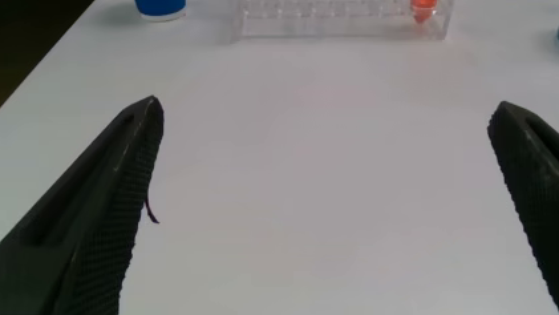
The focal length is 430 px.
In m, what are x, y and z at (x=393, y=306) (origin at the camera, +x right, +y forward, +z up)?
(0.064, 0.244, -0.083)

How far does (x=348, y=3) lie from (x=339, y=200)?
244 mm

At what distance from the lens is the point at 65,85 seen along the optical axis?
41.3 centimetres

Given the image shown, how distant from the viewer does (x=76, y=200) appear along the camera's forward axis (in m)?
0.09

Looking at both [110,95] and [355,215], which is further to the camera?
[110,95]

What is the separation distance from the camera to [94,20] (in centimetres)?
51.9

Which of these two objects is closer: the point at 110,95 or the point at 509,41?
the point at 110,95

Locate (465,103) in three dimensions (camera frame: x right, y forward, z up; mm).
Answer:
(165, 376, 49)

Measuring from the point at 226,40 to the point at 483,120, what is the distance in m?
0.28

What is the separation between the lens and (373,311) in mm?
242

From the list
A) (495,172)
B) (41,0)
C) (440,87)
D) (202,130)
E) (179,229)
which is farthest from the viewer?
(41,0)

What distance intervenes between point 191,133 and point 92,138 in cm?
8.2

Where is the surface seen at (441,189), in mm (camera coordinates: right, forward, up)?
(115, 303, -22)

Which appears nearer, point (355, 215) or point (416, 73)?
point (355, 215)

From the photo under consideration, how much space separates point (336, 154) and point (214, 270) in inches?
5.07

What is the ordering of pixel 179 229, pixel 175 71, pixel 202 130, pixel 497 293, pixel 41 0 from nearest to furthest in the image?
1. pixel 497 293
2. pixel 179 229
3. pixel 202 130
4. pixel 175 71
5. pixel 41 0

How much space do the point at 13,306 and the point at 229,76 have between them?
0.36m

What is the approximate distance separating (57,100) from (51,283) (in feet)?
1.23

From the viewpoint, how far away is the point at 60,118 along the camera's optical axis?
1.232 feet

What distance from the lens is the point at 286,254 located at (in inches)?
10.63

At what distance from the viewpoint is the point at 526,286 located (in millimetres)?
249

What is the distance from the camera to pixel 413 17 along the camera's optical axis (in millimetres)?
459

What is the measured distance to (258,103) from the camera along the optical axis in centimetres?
38.4
